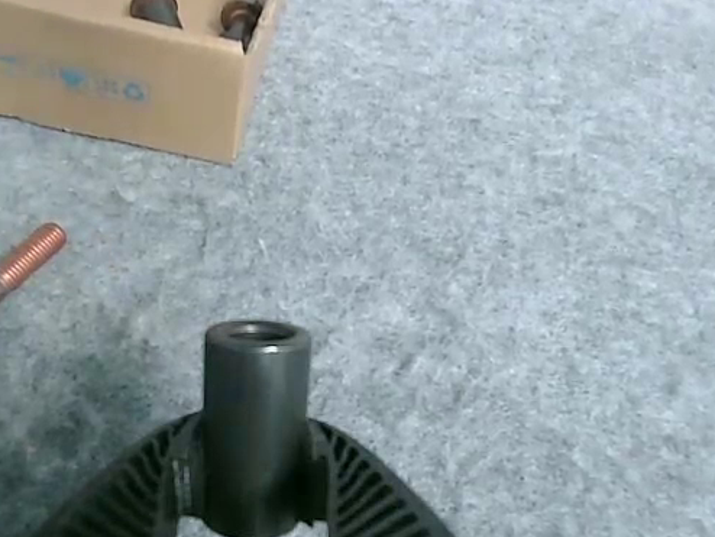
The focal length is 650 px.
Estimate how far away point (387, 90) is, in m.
0.294
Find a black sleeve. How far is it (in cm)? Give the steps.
Pixel: (258, 395)
Edges: (203, 429), (307, 429)
Size in the image = 307 − 203 = 104 px
Physical size ≈ 1.8 cm
Distance = focal length × physical size ÷ size in the image = 650 × 1.8 ÷ 104 = 11.2 cm
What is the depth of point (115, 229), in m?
0.228
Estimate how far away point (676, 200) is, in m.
0.277
